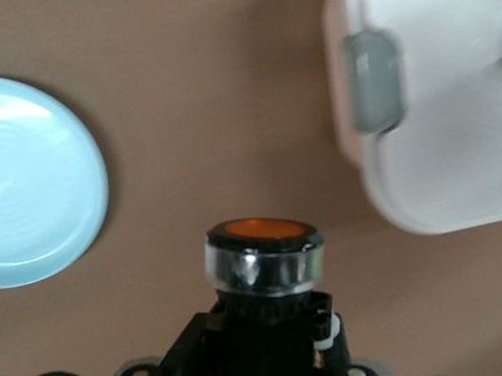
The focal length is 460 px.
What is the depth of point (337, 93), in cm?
41.2
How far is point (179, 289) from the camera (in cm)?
46.1
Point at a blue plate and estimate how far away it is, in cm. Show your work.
Position in the image: (11, 185)
Edges: (10, 80), (10, 287)
Size in the image = 287 - 80 = 207 px
Real size ≈ 18.3 cm
Depth = focal length · real size / size in the image = 460 · 18.3 / 207 = 40.7 cm
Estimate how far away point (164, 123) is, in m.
0.42
